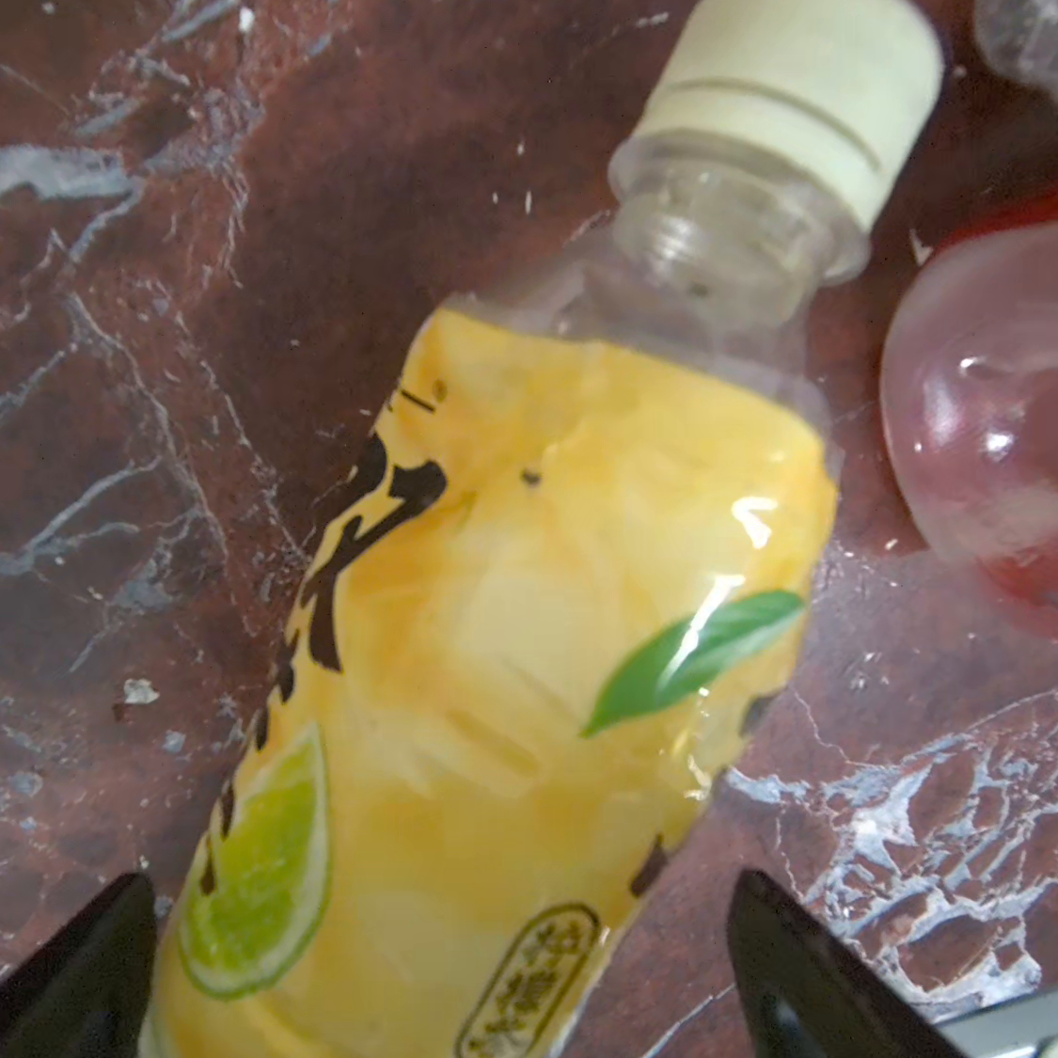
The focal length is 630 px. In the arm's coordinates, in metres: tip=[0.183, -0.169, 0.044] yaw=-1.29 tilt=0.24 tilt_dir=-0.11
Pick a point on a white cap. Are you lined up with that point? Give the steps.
White cap: at (804, 71)
Where the gripper would land: (435, 915)
Offset right in the image: about 0.039 m
Offset up in the image: about 0.101 m
Image right, in the arm's axes = (cos(yaw), sin(yaw)) = (cos(-1.29), sin(-1.29)) = (0.277, -0.961)
Image up, in the arm's axes = (-sin(yaw), cos(yaw)) = (0.961, 0.277)
Move = offset right * image right + offset up * image up = 0.039 * (0.277, -0.961) + 0.101 * (0.961, 0.277) = (0.108, -0.010) m
Target = tip + move = (0.183, -0.169) + (0.108, -0.010) = (0.291, -0.179) m
Distance to move = sqrt(0.108^2 + (-0.010)^2) = 0.108 m
Lined up (within 0.02 m)? 0.108 >= 0.02, so no
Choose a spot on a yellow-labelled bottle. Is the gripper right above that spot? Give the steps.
Yellow-labelled bottle: at (541, 643)
Where the gripper would land: (435, 915)
Offset right in the image: about 0.008 m
Offset up in the image: about 0.050 m
Image right, in the arm's axes = (cos(yaw), sin(yaw)) = (cos(-1.29), sin(-1.29)) = (0.277, -0.961)
Image up, in the arm's axes = (-sin(yaw), cos(yaw)) = (0.961, 0.277)
Move = offset right * image right + offset up * image up = 0.008 * (0.277, -0.961) + 0.050 * (0.961, 0.277) = (0.050, 0.006) m
Target = tip + move = (0.183, -0.169) + (0.050, 0.006) = (0.233, -0.163) m
Distance to move = sqrt(0.050^2 + 0.006^2) = 0.050 m
Lined up (within 0.02 m)? 0.050 >= 0.02, so no
